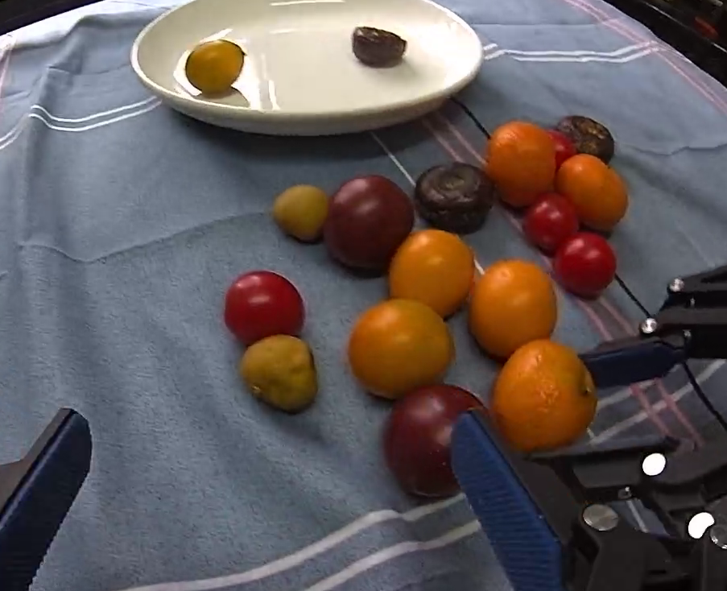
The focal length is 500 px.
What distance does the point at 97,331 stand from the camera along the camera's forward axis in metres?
0.191

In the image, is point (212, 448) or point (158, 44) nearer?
point (212, 448)

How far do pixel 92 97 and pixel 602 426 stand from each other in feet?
1.281

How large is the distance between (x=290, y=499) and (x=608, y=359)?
0.128 meters

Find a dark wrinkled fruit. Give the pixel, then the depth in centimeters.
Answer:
(380, 44), 32.5 centimeters

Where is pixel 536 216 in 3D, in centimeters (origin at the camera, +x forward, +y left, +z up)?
(23.7, -8.8, 3.9)

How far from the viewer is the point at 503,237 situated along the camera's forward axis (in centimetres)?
25.0

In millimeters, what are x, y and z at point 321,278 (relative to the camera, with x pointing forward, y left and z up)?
(223, 19, 7)

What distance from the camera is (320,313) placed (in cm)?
21.1

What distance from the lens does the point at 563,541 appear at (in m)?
0.070

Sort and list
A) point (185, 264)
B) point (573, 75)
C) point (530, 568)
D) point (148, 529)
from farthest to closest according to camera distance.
point (573, 75), point (185, 264), point (148, 529), point (530, 568)

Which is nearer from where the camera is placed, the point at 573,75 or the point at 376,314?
the point at 376,314

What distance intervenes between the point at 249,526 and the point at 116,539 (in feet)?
0.152

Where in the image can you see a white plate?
(302,125)

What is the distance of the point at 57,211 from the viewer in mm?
227

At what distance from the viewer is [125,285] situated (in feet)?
0.688

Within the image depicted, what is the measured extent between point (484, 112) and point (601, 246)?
0.148 metres

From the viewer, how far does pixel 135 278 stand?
0.213 meters

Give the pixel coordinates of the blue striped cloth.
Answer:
[36, 278]

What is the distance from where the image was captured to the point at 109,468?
15.2 centimetres

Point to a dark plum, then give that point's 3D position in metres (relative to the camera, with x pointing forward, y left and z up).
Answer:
(427,439), at (0.148, -0.021, -0.044)

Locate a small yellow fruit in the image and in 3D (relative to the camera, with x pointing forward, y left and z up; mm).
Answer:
[215,66], at (284, 91, 148)
